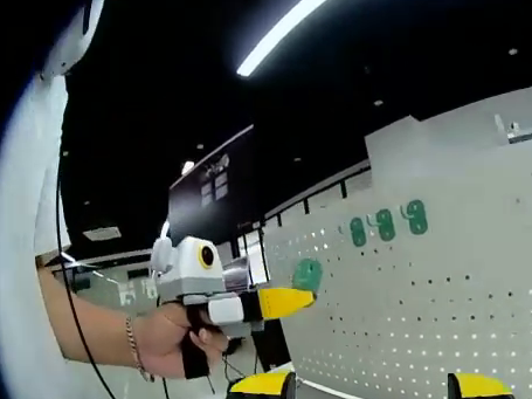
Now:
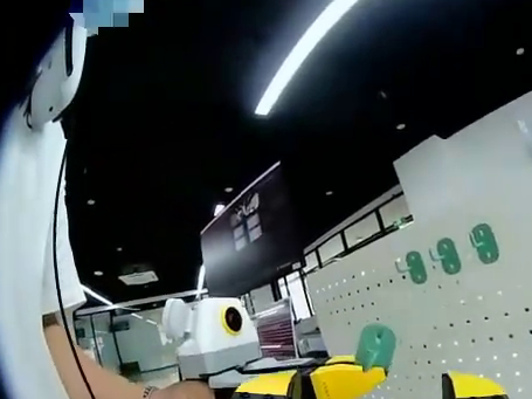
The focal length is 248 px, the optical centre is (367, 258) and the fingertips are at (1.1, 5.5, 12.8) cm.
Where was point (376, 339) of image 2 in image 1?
[308, 270]
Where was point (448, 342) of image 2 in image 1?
[383, 301]
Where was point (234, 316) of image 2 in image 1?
[208, 253]
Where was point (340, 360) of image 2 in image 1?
[281, 286]
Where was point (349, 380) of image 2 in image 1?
[286, 298]
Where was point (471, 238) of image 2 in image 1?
[403, 210]
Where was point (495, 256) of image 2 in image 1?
[424, 229]
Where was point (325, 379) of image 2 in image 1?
[268, 294]
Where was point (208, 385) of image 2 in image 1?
[182, 304]
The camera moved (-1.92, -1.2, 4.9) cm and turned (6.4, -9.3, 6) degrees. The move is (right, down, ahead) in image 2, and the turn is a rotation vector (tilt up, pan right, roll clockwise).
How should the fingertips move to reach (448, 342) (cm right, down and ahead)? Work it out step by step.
Match in image 1: (383, 301)
Lens distortion: too large to triangulate
Estimated depth ≈ 30.2 cm
Right of the camera ≈ 10.7 cm
Down from the camera ≈ 11.0 cm
Offset = (right, down, depth) - fingertips = (10.7, 11.0, 30.2) - (1.1, 5.5, 12.8) = (9.6, 5.5, 17.4) cm
Between the fingers? no
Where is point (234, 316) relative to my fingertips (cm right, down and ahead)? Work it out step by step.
Match in image 1: (208, 253)
Lens distortion: too large to triangulate
Estimated depth ≈ 19.1 cm
Right of the camera ≈ -11.6 cm
Down from the camera ≈ 5.1 cm
Offset = (right, down, depth) - fingertips = (-11.6, 5.1, 19.1) - (1.1, 5.5, 12.8) = (-12.7, -0.4, 6.3) cm
Between the fingers? no
